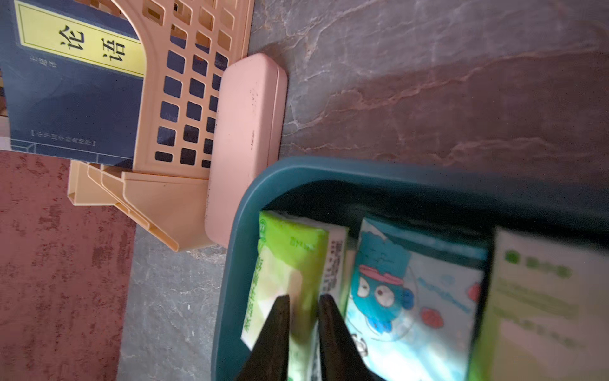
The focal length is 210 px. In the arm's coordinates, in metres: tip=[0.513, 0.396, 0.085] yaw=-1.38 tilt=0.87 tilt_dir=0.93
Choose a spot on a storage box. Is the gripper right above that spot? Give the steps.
Storage box: at (250, 197)
Spot straight below the gripper: (301, 308)
Offset right in the image ≈ -0.036 m
Offset up in the image ≈ 0.048 m
Image right, in the arm's axes = (cos(yaw), sin(yaw)) = (cos(-1.38), sin(-1.38)) = (0.190, -0.982)
Image up, in the arm's axes = (-sin(yaw), cos(yaw)) = (0.982, 0.190)
Move = offset right · image right + offset up · image up = -0.036 · (0.190, -0.982) + 0.048 · (0.982, 0.190) = (0.040, 0.044) m
Target = tip + move = (0.513, 0.396) + (0.040, 0.044) = (0.553, 0.440) m
Distance to move = √(0.040² + 0.044²) = 0.059 m
Lined up (within 0.02 m)? 0.059 ≥ 0.02, so no
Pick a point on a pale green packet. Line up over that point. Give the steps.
Pale green packet: at (540, 296)
Spot straight below the gripper: (301, 308)
Offset right in the image ≈ 0.078 m
Offset up in the image ≈ 0.013 m
Image right, in the arm's axes = (cos(yaw), sin(yaw)) = (cos(-1.38), sin(-1.38)) = (0.190, -0.982)
Image up, in the arm's axes = (-sin(yaw), cos(yaw)) = (0.982, 0.190)
Move = offset right · image right + offset up · image up = 0.078 · (0.190, -0.982) + 0.013 · (0.982, 0.190) = (0.028, -0.074) m
Target = tip + move = (0.513, 0.396) + (0.028, -0.074) = (0.541, 0.322) m
Distance to move = √(0.028² + (-0.074)²) = 0.079 m
Lined up before moving (within 0.02 m)? 0.079 ≥ 0.02, so no
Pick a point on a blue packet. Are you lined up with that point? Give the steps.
Blue packet: at (411, 284)
Spot straight below the gripper: (301, 308)
Offset right in the image ≈ 0.039 m
Offset up in the image ≈ 0.010 m
Image right, in the arm's axes = (cos(yaw), sin(yaw)) = (cos(-1.38), sin(-1.38)) = (0.190, -0.982)
Image up, in the arm's axes = (-sin(yaw), cos(yaw)) = (0.982, 0.190)
Move = offset right · image right + offset up · image up = 0.039 · (0.190, -0.982) + 0.010 · (0.982, 0.190) = (0.017, -0.036) m
Target = tip + move = (0.513, 0.396) + (0.017, -0.036) = (0.530, 0.360) m
Distance to move = √(0.017² + (-0.036)²) = 0.040 m
Lined up (within 0.02 m)? 0.040 ≥ 0.02, so no
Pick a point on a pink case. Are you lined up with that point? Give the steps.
Pink case: at (244, 138)
Spot straight below the gripper: (301, 308)
Offset right in the image ≈ -0.088 m
Offset up in the image ≈ 0.100 m
Image right, in the arm's axes = (cos(yaw), sin(yaw)) = (cos(-1.38), sin(-1.38)) = (0.190, -0.982)
Image up, in the arm's axes = (-sin(yaw), cos(yaw)) = (0.982, 0.190)
Move = offset right · image right + offset up · image up = -0.088 · (0.190, -0.982) + 0.100 · (0.982, 0.190) = (0.081, 0.105) m
Target = tip + move = (0.513, 0.396) + (0.081, 0.105) = (0.594, 0.501) m
Distance to move = √(0.081² + 0.105²) = 0.133 m
Lined up (within 0.02 m)? 0.133 ≥ 0.02, so no
